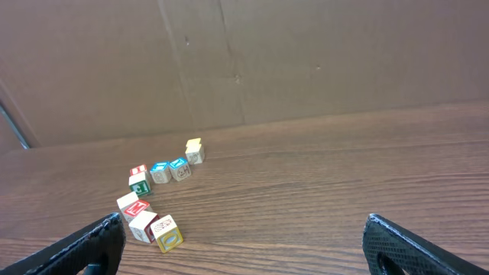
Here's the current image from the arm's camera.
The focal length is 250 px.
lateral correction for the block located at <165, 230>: left
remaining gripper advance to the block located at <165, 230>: 0.17 meters
